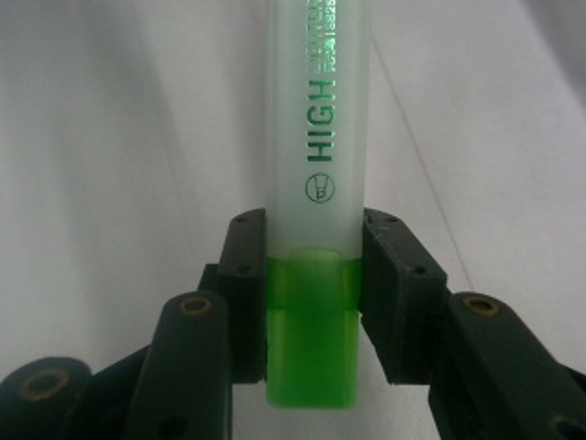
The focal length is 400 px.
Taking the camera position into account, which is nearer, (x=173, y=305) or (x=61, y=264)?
(x=173, y=305)

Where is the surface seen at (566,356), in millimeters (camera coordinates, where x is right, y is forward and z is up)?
(92, 136, -46)

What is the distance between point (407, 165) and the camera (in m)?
0.152

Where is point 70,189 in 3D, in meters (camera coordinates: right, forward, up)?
(-0.090, 0.158, 0.012)

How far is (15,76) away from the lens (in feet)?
0.553

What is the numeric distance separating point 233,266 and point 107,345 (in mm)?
100

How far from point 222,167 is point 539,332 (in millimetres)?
128

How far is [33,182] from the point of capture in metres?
0.159

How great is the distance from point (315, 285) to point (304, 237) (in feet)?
0.034

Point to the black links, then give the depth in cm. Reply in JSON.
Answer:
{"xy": [189, 365], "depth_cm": 5.5}

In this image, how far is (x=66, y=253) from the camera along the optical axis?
153 mm

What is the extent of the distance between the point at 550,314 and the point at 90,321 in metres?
0.165

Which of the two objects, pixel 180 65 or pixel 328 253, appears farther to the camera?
pixel 180 65

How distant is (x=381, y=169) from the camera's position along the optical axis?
152 millimetres

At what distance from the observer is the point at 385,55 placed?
0.527ft

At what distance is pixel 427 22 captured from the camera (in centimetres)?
16.2

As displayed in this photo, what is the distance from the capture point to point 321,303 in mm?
85
